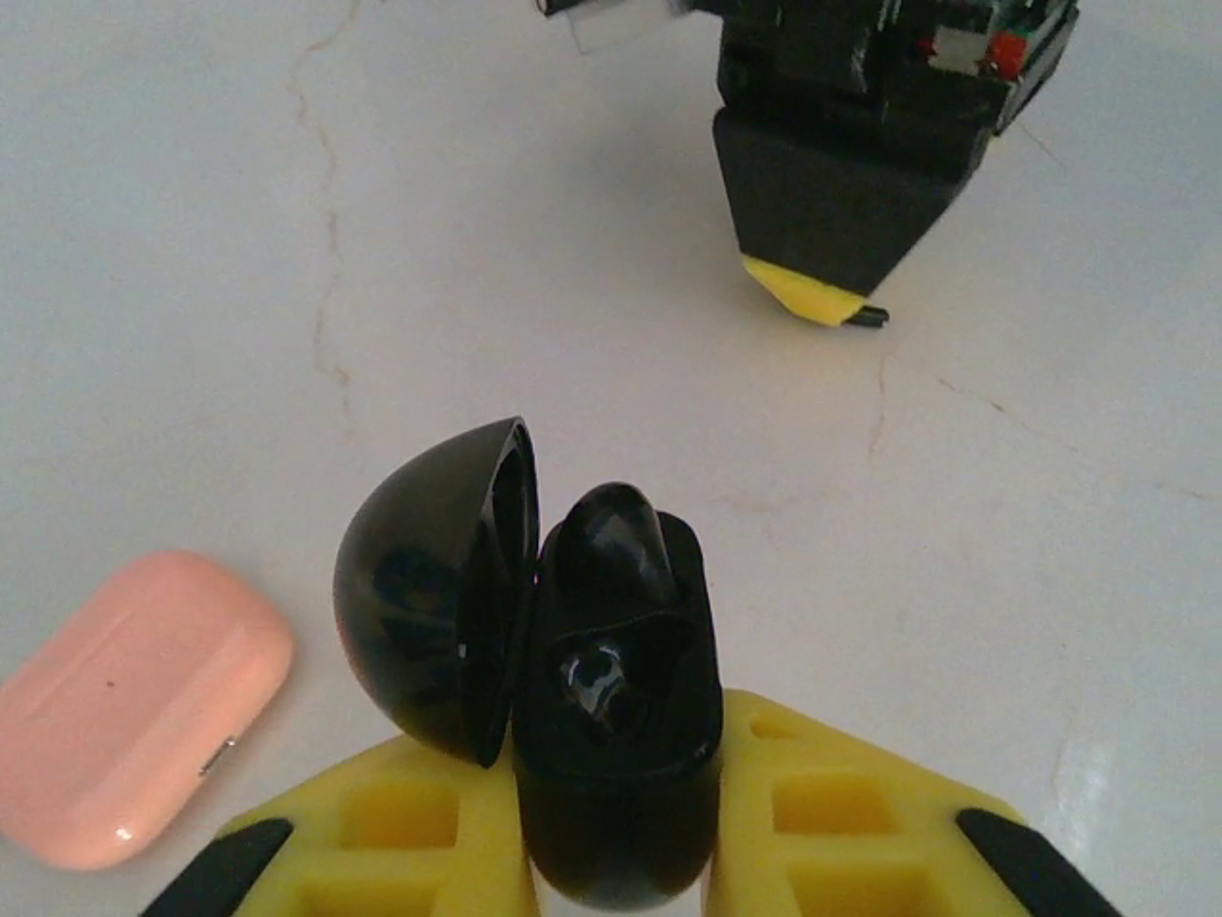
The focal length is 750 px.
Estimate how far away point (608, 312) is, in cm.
22.9
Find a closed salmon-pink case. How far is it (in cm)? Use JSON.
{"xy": [132, 709], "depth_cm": 14.5}
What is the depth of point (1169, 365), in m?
0.232
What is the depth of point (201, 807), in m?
0.154
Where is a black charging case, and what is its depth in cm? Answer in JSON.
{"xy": [615, 774], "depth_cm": 6.4}
